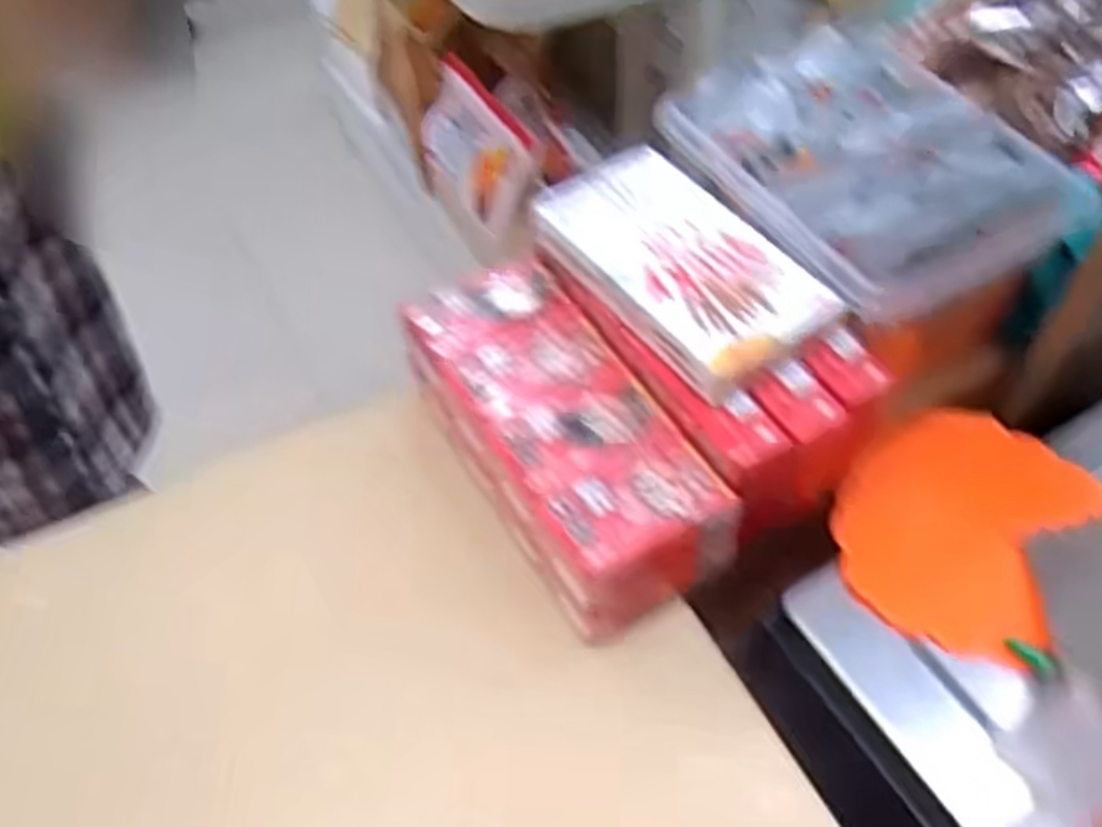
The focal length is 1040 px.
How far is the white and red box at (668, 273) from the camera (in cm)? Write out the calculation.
Edges: (580, 174), (783, 360)
Physical size ≈ 14.5 cm
Apparent size = √((783 − 580)² + (360 − 174)²) = 275 px
Distance from the camera = focal length × physical size ÷ apparent size = 1040 × 14.5 ÷ 275 = 54.8 cm
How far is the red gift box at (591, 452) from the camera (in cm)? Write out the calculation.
Edges: (472, 280), (679, 596)
Physical size ≈ 20.2 cm
Apparent size = √((679 − 472)² + (596 − 280)²) = 378 px
Distance from the camera = focal length × physical size ÷ apparent size = 1040 × 20.2 ÷ 378 = 55.6 cm
